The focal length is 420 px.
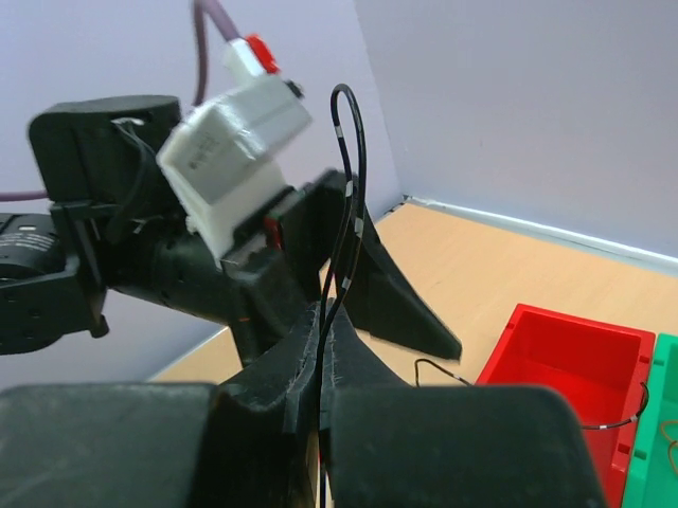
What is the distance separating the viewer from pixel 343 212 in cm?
21.4

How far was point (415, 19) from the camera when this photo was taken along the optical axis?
0.63 m

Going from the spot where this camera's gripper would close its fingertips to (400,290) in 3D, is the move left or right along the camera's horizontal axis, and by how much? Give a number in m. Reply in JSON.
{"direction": "right", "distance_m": 0.037}

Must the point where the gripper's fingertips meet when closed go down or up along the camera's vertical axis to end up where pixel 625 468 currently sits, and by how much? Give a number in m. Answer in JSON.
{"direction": "down", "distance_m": 0.127}

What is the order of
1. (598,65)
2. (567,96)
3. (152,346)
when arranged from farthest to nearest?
(152,346)
(567,96)
(598,65)

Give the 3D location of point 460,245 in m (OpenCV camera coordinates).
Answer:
(0.193, -0.019, 0.678)

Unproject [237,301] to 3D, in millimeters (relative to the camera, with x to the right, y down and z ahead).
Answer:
(-44, 19, 180)

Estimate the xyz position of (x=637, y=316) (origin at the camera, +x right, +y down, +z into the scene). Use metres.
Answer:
(0.336, 0.068, 0.470)

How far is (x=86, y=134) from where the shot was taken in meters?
0.19

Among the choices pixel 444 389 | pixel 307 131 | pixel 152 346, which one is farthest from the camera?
pixel 307 131

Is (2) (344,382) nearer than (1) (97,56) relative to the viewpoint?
Yes

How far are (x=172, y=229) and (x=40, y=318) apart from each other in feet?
0.26

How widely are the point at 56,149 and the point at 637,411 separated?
16.21 inches

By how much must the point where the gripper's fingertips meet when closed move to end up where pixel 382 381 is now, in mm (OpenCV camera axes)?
(13, 4, -71)

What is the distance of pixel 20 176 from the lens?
0.52 metres

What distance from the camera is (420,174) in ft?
2.71

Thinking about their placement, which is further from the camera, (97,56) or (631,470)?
(97,56)

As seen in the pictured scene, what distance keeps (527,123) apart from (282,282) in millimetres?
536

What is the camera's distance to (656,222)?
0.52m

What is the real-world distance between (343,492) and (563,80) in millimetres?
607

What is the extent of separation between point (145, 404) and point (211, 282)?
178 millimetres

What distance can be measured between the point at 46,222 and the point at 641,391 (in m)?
0.43

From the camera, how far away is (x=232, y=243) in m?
0.18

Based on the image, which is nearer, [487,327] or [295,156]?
[487,327]

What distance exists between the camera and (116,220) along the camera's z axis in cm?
20.7

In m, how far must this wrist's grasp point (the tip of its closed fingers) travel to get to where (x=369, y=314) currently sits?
0.09

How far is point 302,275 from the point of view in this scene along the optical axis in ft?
0.68
